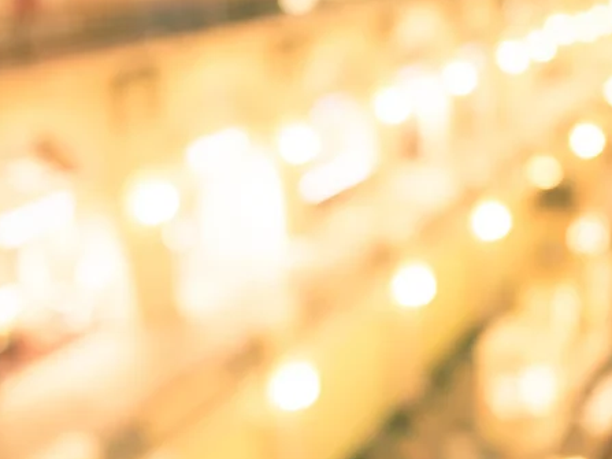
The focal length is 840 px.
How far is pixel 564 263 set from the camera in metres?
13.8

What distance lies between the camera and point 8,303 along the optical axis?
7.76 meters

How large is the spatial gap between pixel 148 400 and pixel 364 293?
297 cm

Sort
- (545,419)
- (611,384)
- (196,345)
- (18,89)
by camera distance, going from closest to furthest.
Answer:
(611,384)
(18,89)
(196,345)
(545,419)

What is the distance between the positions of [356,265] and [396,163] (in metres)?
3.96

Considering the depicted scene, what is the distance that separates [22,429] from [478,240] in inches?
287

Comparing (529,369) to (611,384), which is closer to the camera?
(611,384)

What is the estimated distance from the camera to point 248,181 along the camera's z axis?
33.1 feet

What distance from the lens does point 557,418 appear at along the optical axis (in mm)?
9424

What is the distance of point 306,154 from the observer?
10586 mm

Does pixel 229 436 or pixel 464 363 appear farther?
pixel 464 363

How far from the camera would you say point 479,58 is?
600 inches

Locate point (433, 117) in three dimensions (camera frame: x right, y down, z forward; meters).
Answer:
(2.17, -1.92, 14.19)

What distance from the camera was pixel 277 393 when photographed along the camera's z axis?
25.7 ft

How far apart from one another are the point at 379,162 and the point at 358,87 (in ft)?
4.29

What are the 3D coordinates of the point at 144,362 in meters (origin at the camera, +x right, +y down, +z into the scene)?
(-1.45, 1.19, 7.63)

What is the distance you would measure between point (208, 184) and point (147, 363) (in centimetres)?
271

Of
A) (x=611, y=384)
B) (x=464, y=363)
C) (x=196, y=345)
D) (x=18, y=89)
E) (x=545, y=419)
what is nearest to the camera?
(x=611, y=384)

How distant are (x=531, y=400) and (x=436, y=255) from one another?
2181mm

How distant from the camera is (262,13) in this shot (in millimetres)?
9187

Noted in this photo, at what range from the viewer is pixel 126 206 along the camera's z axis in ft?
26.2

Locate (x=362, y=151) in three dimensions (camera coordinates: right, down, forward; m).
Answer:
(0.83, -1.16, 12.37)
